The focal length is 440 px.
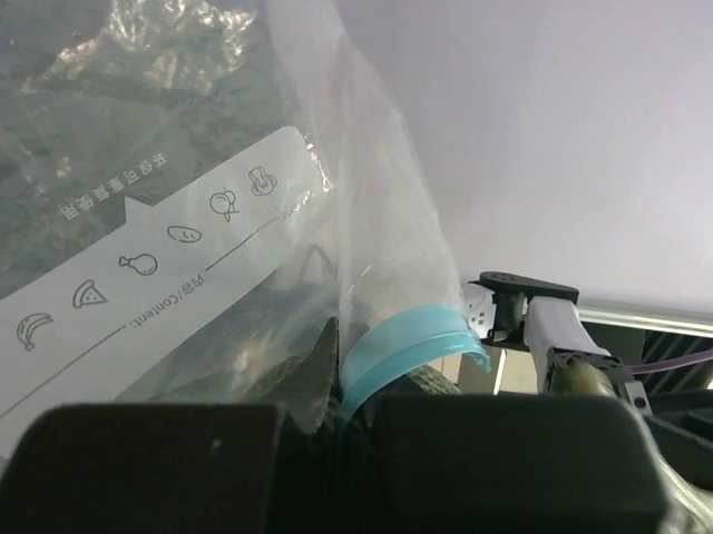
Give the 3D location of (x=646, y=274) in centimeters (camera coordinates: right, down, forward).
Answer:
(46.2, 0.8, 69.2)

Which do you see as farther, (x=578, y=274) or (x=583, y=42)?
(x=578, y=274)

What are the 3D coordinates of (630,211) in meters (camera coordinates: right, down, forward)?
(0.398, -0.084, 0.634)

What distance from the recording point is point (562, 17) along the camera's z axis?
0.499 meters

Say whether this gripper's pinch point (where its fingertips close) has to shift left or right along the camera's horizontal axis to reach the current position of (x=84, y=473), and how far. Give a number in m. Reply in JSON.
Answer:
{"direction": "left", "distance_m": 0.016}

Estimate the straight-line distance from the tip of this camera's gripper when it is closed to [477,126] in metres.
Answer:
0.531

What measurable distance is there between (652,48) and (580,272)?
334 mm

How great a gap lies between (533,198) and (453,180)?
0.121 meters

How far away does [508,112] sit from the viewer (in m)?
0.583

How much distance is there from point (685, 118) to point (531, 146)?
0.601 ft

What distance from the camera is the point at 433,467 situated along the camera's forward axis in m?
0.031

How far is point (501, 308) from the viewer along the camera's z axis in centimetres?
54.9

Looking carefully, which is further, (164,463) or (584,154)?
(584,154)

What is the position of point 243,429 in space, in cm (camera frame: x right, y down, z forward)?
(-0.9, 1.3, 3.4)

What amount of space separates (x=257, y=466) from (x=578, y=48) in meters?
0.621

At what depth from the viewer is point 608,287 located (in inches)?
28.37

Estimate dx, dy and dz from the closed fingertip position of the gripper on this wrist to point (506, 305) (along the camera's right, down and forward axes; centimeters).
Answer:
(19.0, 2.7, 39.9)

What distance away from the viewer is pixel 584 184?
62.3cm

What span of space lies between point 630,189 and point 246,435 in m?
0.712

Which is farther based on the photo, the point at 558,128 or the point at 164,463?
the point at 558,128

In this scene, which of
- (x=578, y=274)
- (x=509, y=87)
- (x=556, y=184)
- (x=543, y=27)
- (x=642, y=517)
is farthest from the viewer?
(x=578, y=274)

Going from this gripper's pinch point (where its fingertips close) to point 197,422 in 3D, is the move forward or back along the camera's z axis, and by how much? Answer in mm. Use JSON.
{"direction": "back", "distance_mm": 115}

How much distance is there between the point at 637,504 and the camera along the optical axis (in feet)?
0.095

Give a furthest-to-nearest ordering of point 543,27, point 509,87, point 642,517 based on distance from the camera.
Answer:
point 509,87, point 543,27, point 642,517

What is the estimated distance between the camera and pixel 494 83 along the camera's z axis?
56.3cm

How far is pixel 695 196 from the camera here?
1.983 feet

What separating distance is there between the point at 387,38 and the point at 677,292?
23.80 inches
